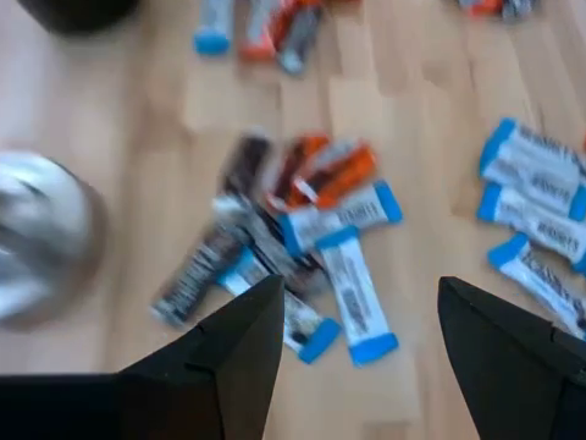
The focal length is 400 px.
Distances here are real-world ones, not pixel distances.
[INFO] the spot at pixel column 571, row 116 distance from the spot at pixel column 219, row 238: 32.0 cm
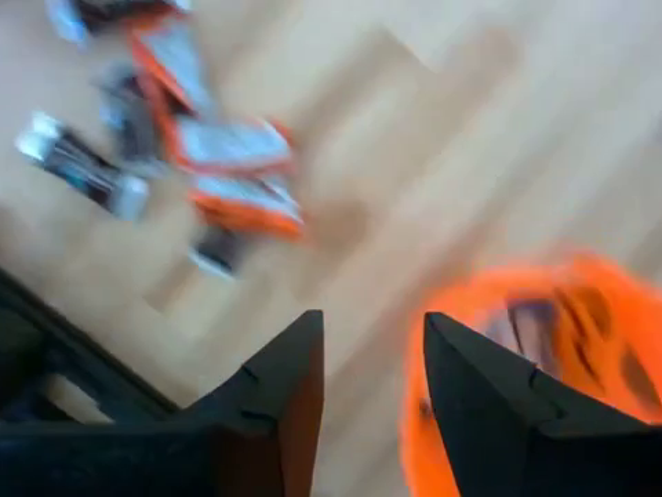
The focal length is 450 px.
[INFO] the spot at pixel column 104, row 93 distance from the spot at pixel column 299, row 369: 27.5 cm
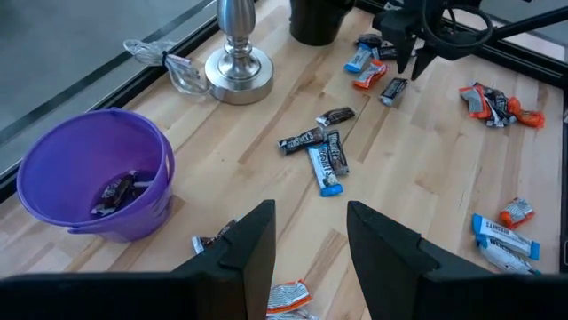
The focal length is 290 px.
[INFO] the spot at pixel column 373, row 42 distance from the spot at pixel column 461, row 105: 22.6 cm
